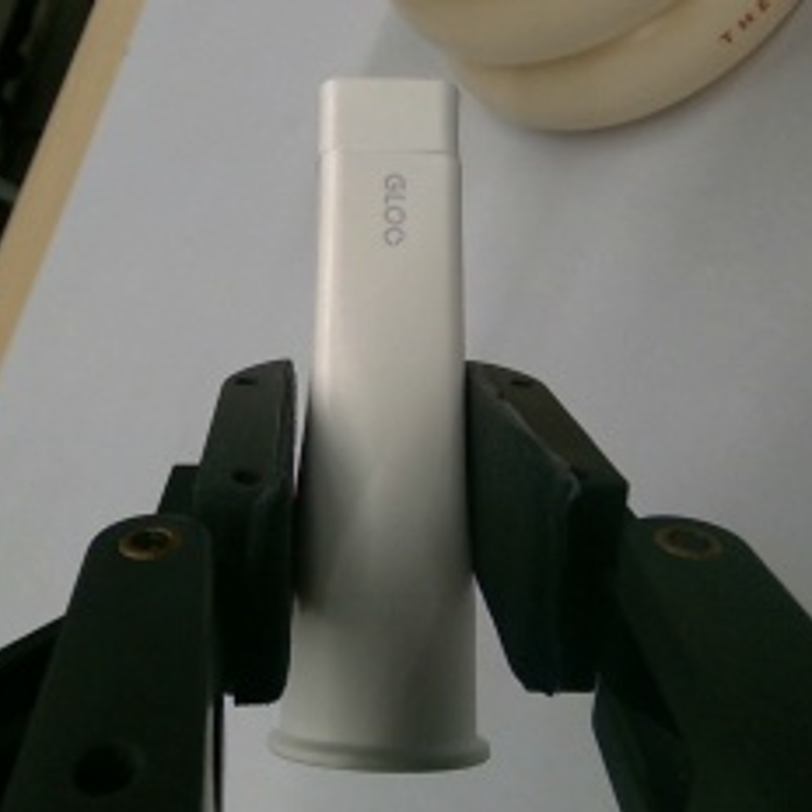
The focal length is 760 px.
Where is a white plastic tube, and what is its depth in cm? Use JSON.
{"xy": [376, 701], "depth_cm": 8.2}
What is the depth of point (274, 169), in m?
0.292
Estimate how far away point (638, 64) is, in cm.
17.4
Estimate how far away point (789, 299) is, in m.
0.171
